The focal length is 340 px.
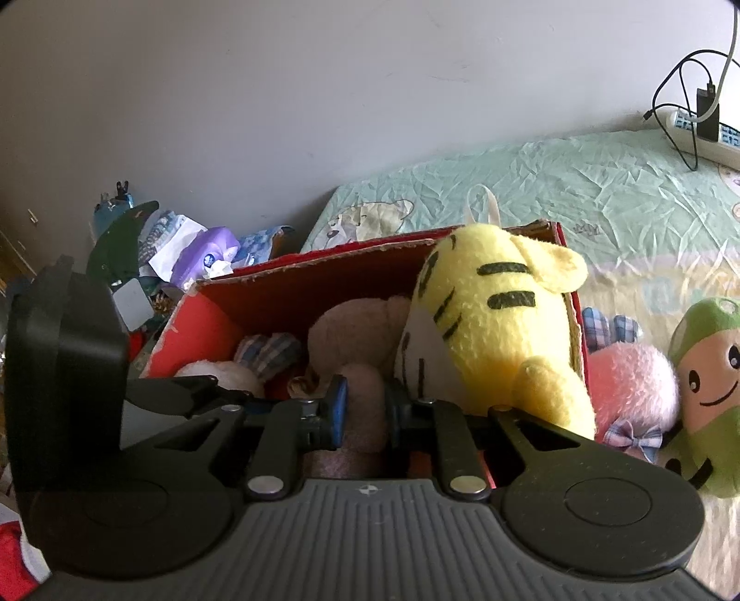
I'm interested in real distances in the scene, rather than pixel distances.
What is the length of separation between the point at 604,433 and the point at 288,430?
0.165 m

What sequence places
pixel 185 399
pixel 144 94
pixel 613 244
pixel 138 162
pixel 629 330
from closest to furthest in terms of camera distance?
pixel 185 399 → pixel 629 330 → pixel 613 244 → pixel 144 94 → pixel 138 162

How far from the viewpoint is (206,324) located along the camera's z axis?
0.963 ft

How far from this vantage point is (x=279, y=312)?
284mm

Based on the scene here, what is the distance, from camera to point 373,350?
184 mm

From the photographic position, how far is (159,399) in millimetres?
150

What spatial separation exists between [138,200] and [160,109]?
0.306 metres

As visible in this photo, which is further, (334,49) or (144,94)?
(144,94)

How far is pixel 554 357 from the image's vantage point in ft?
0.351

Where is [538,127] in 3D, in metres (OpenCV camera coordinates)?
(0.249, -0.274, 0.448)

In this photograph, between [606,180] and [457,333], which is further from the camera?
[606,180]

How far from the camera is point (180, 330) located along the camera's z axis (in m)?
0.268

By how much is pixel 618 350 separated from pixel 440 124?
1.469 feet

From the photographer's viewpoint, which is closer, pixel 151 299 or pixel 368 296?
pixel 368 296

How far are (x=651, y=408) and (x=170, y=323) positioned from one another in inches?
13.64

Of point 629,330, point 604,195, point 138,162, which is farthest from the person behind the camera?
point 138,162

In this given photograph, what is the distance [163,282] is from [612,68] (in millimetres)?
826

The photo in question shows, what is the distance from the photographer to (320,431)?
93 mm

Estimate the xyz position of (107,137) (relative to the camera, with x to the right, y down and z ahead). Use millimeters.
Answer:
(-635, -395, 567)

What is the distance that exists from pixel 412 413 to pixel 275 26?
0.564 m

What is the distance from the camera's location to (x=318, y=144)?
0.555 m

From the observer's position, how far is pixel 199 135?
56.2 cm

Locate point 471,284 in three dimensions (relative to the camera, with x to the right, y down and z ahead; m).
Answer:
(0.033, -0.007, 0.121)
